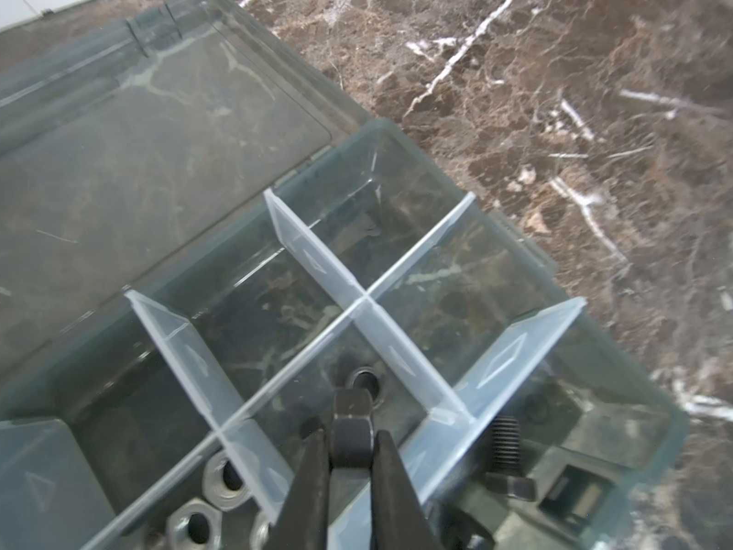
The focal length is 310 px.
<question>How far away along the pointing direction is the organiser box located at [403, 138] from the gripper fingertips (inches)?</question>
<answer>4.6 inches</answer>
<question>To point the jaws dead-on at the organiser box located at [403, 138], how much should they move horizontally and vertically in the gripper frame (inches)?</question>
<answer>1.2 inches to the right / 2.9 inches up</answer>
